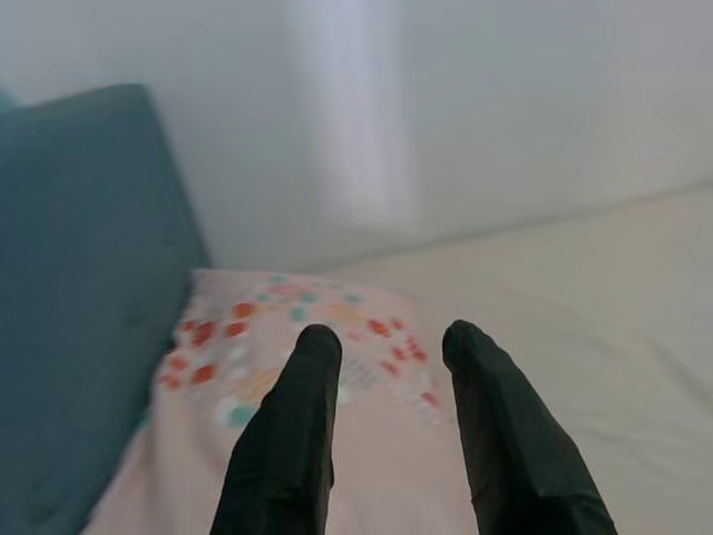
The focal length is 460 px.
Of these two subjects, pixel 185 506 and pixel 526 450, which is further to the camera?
pixel 185 506

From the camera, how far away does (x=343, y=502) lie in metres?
0.357

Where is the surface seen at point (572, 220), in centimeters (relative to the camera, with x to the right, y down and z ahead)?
(47.7, -10.0, 102.1)

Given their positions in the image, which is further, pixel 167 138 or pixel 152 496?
pixel 167 138

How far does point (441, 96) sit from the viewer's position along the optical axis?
0.882 metres

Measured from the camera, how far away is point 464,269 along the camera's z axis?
0.894 meters

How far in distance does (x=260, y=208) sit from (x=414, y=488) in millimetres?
640

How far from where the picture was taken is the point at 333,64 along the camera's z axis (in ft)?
2.708

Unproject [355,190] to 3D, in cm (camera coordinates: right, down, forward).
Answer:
(-0.7, -15.2, 92.8)

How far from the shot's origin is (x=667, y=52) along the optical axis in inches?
36.20

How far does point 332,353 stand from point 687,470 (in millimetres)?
589

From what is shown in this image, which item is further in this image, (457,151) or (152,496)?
(457,151)

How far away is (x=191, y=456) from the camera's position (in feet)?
1.218

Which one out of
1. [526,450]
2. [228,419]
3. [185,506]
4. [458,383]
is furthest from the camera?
[228,419]

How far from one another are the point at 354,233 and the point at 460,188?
0.800ft

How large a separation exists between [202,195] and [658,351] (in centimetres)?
80.5

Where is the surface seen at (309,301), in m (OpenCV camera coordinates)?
(-0.065, 0.047, 0.593)

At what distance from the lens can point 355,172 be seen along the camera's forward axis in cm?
91.3

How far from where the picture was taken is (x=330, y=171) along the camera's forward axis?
0.902 m

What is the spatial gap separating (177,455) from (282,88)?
0.656 meters

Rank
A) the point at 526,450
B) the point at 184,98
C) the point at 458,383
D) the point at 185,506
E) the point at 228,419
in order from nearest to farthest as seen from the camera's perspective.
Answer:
the point at 526,450 → the point at 458,383 → the point at 185,506 → the point at 228,419 → the point at 184,98

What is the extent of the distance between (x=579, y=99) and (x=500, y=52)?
0.670ft

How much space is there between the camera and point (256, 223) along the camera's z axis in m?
0.914
